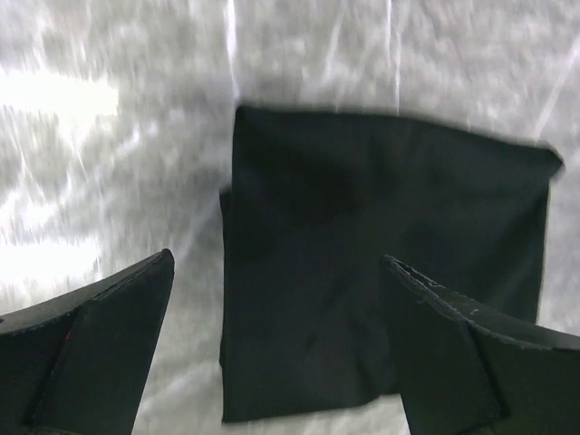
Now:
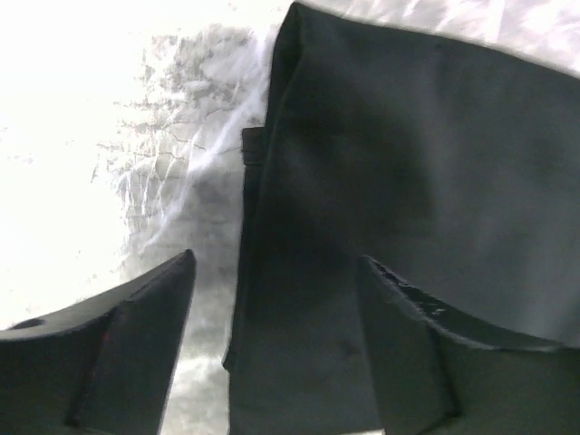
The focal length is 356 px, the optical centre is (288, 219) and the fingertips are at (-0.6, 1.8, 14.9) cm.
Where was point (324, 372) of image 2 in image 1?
[296, 362]
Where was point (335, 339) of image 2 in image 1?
[305, 334]
